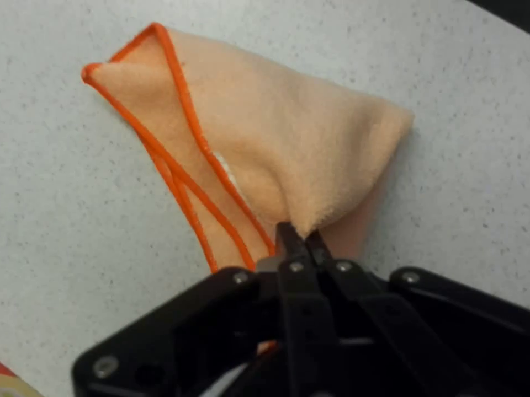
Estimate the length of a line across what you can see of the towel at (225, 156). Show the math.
Actual size ≈ 11.5 cm
Opposite edges: (197, 238), (261, 56)
Size in pixels = sqrt((261 - 197)^2 + (238 - 56)^2) = 193 px
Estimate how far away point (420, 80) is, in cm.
23.5
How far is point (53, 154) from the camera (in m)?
0.286
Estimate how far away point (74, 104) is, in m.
0.281
